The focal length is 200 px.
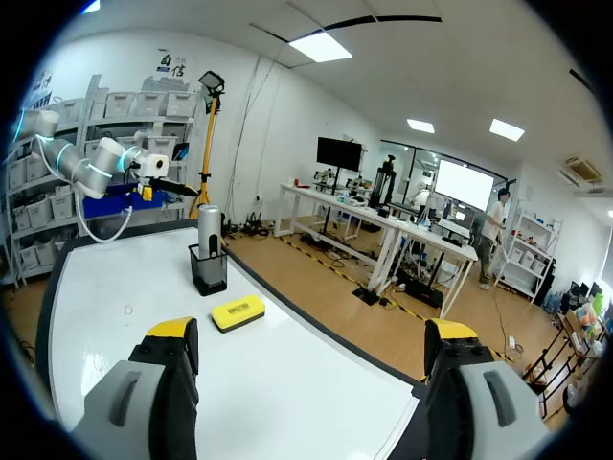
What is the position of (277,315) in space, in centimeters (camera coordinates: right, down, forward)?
(-7.3, 17.3, 40.3)

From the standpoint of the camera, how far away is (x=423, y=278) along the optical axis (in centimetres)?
234.1

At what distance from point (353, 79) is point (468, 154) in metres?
3.94

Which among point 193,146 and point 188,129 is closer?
point 188,129

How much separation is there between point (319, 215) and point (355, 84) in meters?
2.71

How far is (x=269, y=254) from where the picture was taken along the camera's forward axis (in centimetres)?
231.6

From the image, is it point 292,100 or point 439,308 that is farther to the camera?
point 292,100

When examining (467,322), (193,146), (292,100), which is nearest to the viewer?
(467,322)

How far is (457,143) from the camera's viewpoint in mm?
3671

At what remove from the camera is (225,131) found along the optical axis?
217.2 cm

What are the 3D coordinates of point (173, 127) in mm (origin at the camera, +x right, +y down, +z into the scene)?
(-1484, -1150, 1577)

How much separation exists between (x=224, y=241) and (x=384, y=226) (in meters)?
1.84

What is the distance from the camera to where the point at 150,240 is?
1.781 feet

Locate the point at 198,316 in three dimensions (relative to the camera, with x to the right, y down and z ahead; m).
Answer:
(-0.228, 0.166, 0.339)

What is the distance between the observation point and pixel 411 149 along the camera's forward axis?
15.800 feet

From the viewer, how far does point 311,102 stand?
117.36 inches

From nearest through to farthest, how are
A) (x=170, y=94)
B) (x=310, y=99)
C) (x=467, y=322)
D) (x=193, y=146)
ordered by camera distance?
(x=170, y=94) → (x=467, y=322) → (x=193, y=146) → (x=310, y=99)

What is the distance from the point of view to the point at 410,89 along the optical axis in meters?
2.23

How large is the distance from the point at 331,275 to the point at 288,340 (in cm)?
183.1

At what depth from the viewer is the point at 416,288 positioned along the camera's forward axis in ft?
6.62

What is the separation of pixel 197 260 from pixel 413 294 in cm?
219.1

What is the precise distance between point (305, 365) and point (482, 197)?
208.2 cm

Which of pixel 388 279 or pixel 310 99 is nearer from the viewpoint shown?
pixel 388 279
